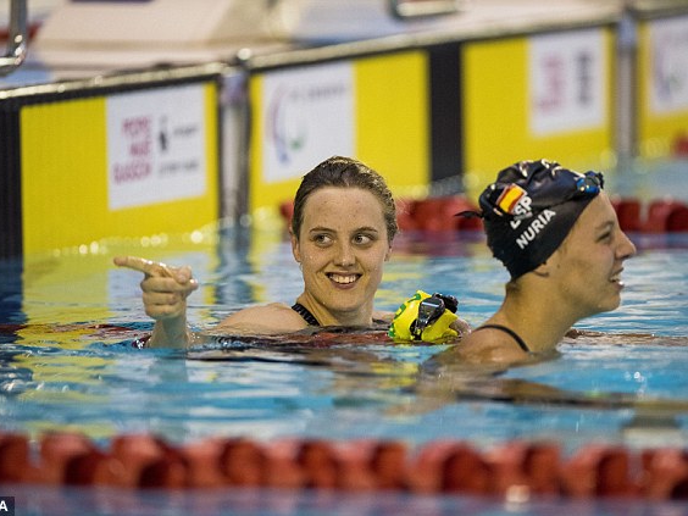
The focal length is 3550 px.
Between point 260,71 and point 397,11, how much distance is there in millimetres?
4043

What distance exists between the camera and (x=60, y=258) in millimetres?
17520

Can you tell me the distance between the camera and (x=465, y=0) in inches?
1041

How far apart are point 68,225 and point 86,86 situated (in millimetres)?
759

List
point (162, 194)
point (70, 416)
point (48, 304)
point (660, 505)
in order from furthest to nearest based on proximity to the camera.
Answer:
point (162, 194)
point (48, 304)
point (70, 416)
point (660, 505)

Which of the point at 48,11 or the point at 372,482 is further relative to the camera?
the point at 48,11

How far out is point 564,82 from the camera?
85.5ft

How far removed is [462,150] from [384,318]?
39.4 ft

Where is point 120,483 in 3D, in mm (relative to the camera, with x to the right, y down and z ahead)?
(-543, 548, 8611)

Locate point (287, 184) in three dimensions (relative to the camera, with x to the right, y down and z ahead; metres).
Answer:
(-0.34, -0.44, 21.17)

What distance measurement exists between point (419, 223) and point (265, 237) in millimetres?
1049

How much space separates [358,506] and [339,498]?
0.63ft

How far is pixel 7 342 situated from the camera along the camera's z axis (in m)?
12.6

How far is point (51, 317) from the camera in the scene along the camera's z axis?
13.9 m

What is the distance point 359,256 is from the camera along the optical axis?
444 inches

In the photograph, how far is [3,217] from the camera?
16989 millimetres

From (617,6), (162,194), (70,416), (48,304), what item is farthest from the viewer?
(617,6)

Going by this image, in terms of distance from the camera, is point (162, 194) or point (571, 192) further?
point (162, 194)

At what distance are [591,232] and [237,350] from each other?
1.71m

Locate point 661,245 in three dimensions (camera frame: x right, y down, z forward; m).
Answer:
(1.62, -0.06, 18.14)

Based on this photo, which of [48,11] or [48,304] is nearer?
[48,304]

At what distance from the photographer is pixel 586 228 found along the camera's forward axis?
1015 cm

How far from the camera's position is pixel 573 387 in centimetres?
1038
